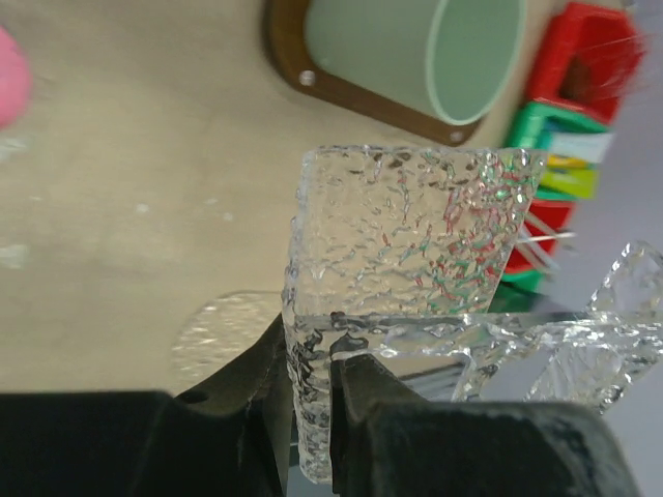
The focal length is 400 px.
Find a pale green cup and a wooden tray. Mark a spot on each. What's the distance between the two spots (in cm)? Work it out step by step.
Pale green cup: at (440, 57), depth ≈ 26.6 cm
Wooden tray: at (284, 15), depth ≈ 27.6 cm
Difference in the image plane ≈ 11.1 cm
Depth difference = 27.6 − 26.6 = 1.0 cm
Distance = √(difference in the image plane² + depth difference²) = √(11.1² + 1.0²) = 11.1 cm
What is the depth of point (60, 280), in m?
0.283
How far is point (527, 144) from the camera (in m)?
0.555
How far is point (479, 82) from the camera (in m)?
0.250
